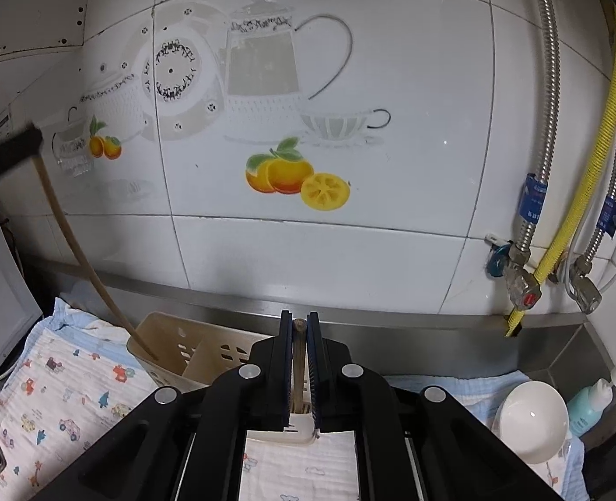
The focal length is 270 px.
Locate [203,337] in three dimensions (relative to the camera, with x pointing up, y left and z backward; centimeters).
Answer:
(-9.3, 11.1, -26.2)

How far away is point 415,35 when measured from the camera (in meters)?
0.162

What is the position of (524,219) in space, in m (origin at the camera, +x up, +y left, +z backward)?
(0.031, -0.216, -0.203)

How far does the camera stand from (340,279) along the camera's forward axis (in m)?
0.303

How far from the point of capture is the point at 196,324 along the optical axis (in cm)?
25.3

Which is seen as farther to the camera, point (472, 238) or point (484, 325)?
point (484, 325)

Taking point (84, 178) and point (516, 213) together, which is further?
point (84, 178)

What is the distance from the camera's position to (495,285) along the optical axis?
27.9cm

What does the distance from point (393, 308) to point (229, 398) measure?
11.24 inches

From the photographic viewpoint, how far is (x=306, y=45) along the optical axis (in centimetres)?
18.1

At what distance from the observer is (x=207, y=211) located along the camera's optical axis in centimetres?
27.9

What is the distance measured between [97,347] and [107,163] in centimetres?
32.4

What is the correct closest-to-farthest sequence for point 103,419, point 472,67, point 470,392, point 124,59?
point 472,67
point 124,59
point 103,419
point 470,392

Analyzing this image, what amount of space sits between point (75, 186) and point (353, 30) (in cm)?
40.9

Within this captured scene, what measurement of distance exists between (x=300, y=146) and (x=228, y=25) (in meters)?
0.141

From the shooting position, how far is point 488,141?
0.199 metres

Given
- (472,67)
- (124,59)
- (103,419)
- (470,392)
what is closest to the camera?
(472,67)

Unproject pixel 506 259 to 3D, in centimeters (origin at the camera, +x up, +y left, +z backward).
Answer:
(-0.9, -22.1, -24.0)

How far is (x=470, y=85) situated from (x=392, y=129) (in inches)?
3.60

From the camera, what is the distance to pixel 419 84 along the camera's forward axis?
186mm

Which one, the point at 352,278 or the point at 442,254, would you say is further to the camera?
the point at 352,278

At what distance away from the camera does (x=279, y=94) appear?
208mm

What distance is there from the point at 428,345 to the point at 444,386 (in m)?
0.090
